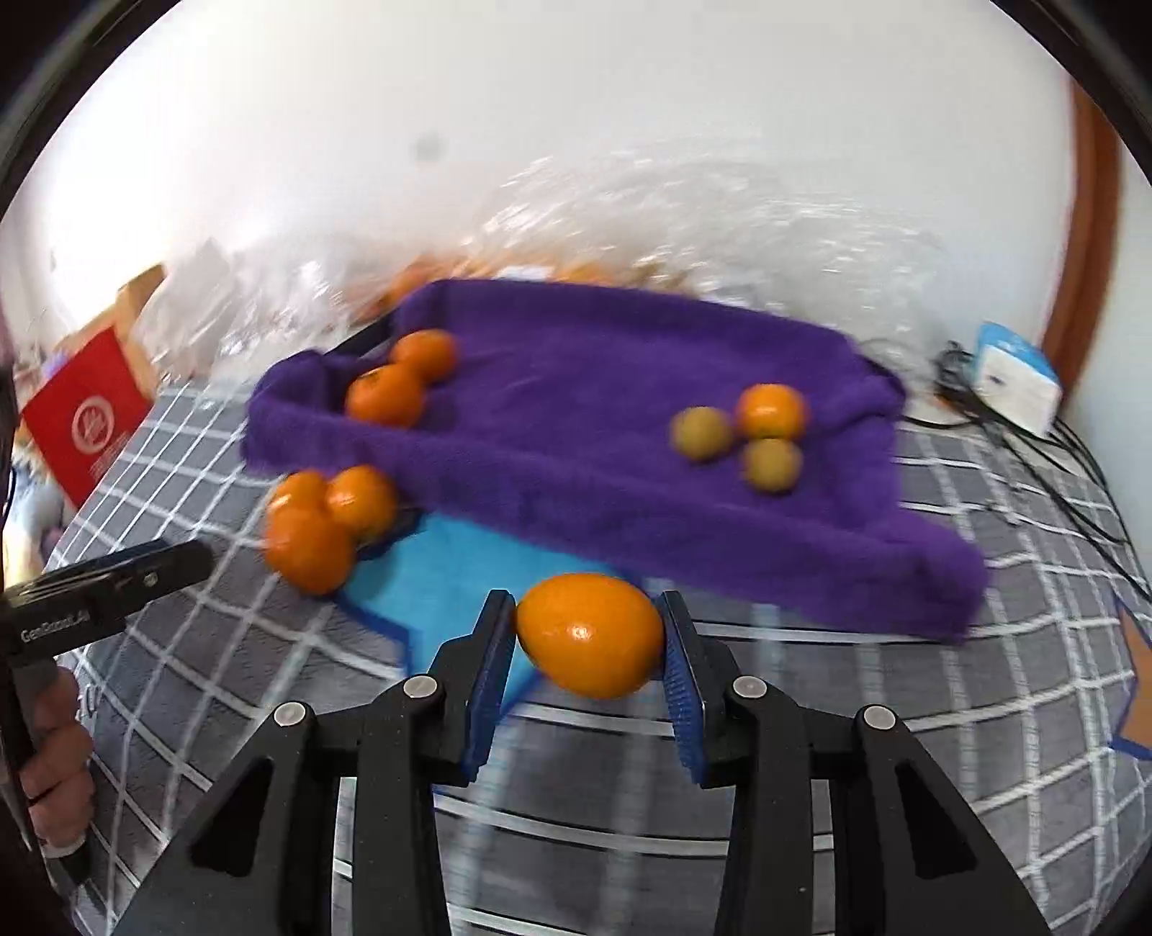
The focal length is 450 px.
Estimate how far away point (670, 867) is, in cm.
9.0
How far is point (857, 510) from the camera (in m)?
0.166
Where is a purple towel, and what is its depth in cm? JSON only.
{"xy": [577, 403], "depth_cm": 24.5}
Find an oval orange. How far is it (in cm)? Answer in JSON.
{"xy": [591, 633], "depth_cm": 9.7}
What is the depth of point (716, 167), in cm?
32.5
